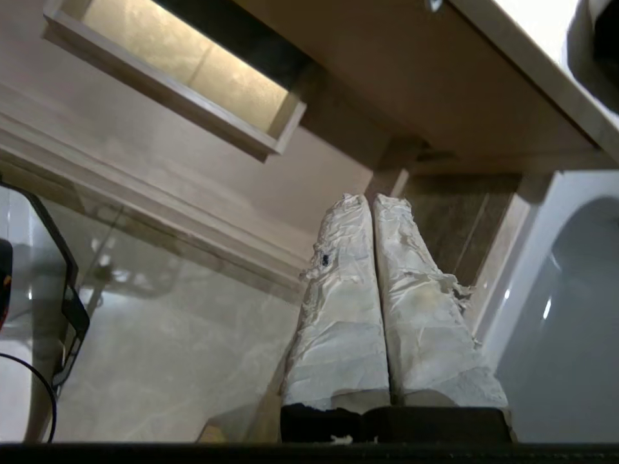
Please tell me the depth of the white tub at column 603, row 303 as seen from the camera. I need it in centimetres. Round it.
87cm from the camera.
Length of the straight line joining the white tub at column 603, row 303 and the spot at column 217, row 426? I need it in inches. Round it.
Close to 40in.
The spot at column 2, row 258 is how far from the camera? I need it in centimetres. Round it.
That's 76cm.
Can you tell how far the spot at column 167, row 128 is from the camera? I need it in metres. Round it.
Roughly 0.79m from the viewpoint.
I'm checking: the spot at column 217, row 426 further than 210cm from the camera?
nope
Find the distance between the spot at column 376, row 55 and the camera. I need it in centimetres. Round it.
Its depth is about 55cm.
